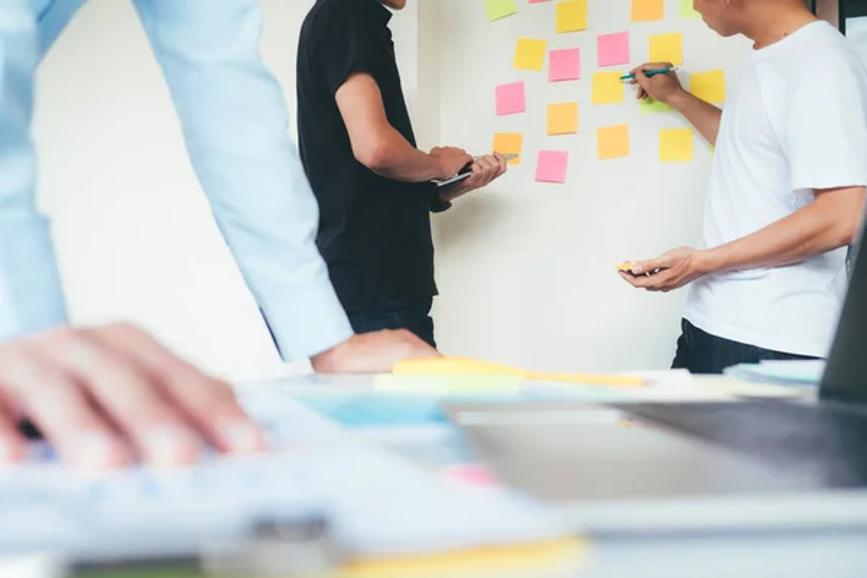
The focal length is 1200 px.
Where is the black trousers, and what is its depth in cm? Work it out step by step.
Position in the image: (718, 351)
Edge pixels: (678, 348), (809, 359)
Size in the image = sqrt((809 - 678)**2 + (359 - 348)**2) = 131 px
True size ~ 27.0 cm
Depth = focal length * true size / size in the image = 1200 * 27.0 / 131 = 247.3 cm
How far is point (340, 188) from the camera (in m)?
2.530
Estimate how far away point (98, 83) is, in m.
3.069
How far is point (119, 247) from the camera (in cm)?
306.1
